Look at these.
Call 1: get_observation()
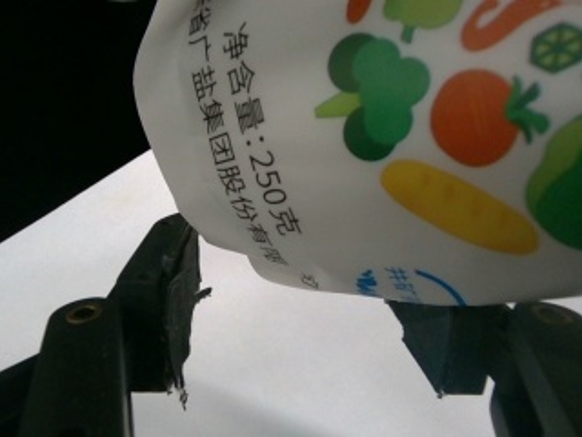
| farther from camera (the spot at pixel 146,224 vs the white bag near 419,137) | The spot at pixel 146,224 |
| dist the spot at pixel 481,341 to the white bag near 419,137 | 4.5 cm |
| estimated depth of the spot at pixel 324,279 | 7.7 cm |
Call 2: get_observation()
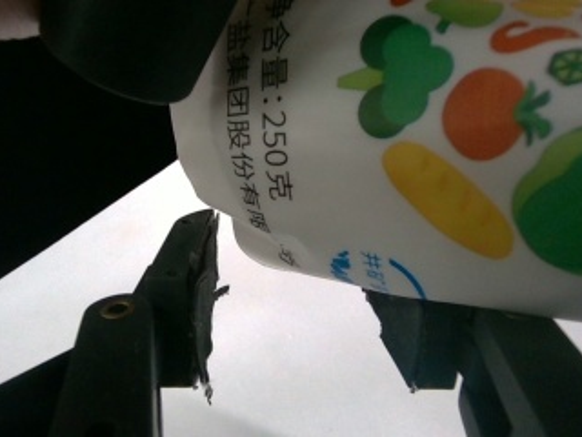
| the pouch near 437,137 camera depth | 5.8 cm |
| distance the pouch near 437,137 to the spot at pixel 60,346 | 29.2 cm |
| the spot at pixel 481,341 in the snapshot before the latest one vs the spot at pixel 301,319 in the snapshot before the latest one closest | The spot at pixel 481,341 in the snapshot before the latest one |
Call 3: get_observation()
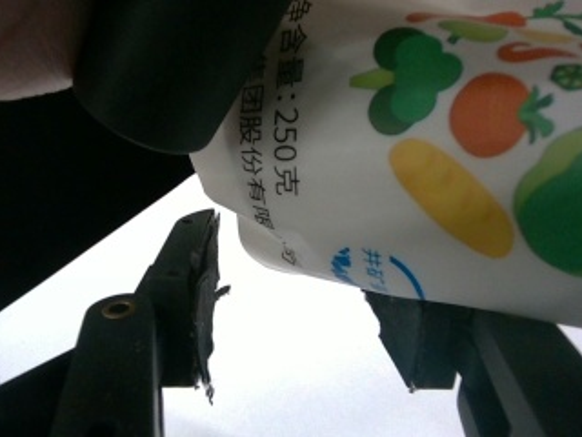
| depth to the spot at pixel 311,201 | 7.5 cm |
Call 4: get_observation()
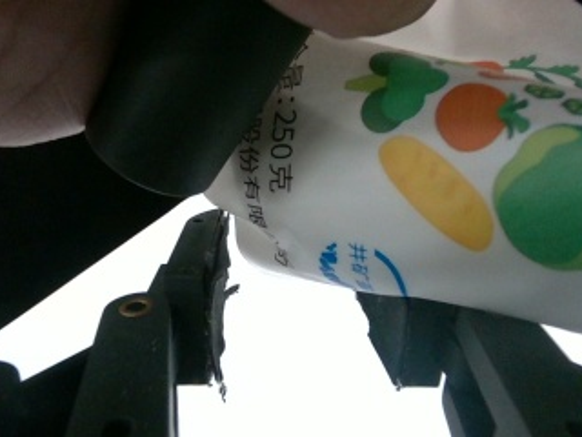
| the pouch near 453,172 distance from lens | 6.4 cm |
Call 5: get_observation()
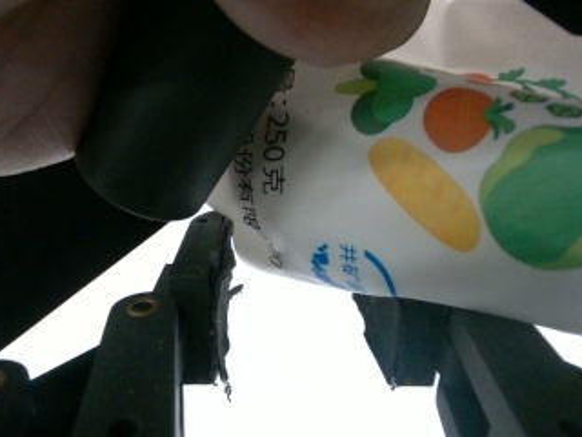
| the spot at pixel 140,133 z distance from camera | 7.7 cm |
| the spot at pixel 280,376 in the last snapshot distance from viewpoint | 24.9 cm |
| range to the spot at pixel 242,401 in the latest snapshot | 23.9 cm |
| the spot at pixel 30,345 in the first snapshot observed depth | 23.4 cm |
